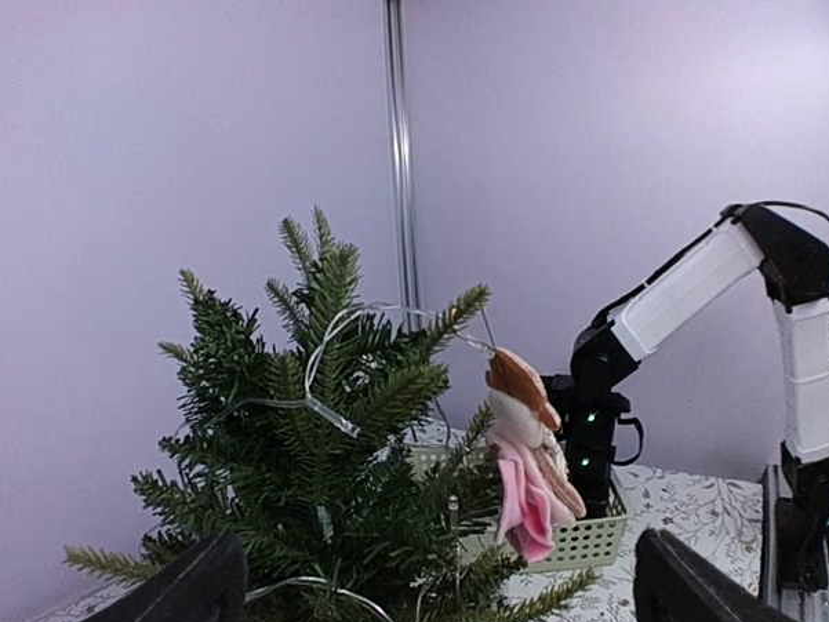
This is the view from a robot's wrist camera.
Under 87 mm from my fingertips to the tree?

no

